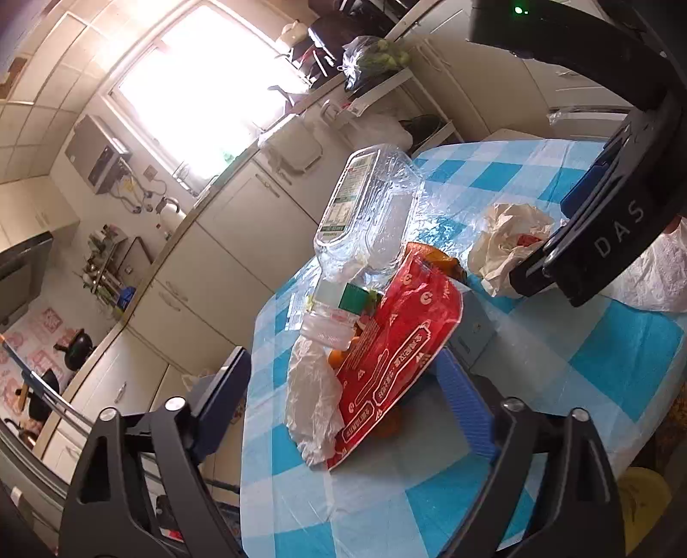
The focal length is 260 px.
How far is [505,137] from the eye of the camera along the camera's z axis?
0.62 meters

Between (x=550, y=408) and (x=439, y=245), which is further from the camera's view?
(x=439, y=245)

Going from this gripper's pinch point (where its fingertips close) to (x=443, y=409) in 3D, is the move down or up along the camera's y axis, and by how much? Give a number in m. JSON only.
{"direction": "down", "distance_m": 0.041}

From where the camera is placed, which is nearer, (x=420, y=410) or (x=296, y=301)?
(x=420, y=410)

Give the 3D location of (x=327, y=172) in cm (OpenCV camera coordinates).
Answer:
(-5.5, -43.7, 102.3)

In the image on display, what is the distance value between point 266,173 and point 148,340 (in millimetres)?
1070

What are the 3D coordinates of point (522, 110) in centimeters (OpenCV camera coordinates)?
(56.2, -52.3, 54.9)

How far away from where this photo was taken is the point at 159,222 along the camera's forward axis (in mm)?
1385

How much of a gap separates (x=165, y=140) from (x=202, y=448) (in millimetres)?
1907

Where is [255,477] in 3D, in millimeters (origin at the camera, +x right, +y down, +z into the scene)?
(-78, 180, 181)

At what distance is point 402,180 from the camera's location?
0.20 metres

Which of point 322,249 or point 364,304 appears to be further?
point 322,249

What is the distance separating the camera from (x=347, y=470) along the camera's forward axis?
14.0 centimetres

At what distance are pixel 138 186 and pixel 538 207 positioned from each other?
1.93 meters

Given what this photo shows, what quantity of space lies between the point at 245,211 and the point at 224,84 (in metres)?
1.01

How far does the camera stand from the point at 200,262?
1.06m

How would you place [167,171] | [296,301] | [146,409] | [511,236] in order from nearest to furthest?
[511,236] → [296,301] → [146,409] → [167,171]

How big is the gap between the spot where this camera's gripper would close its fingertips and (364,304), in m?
0.04

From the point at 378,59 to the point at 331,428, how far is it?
964 millimetres

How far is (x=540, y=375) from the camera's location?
0.10 m

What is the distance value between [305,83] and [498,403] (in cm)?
177.2

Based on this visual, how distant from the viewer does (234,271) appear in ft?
3.66

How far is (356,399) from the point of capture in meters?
0.14

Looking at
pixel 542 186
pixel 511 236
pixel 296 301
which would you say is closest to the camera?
pixel 511 236

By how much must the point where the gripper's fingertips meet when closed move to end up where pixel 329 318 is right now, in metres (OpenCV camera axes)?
(-0.007, -0.010, 0.032)

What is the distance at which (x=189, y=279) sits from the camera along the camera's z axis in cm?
107.9

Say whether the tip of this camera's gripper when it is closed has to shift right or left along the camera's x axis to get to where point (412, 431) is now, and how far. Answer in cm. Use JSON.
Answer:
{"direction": "right", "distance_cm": 4.3}
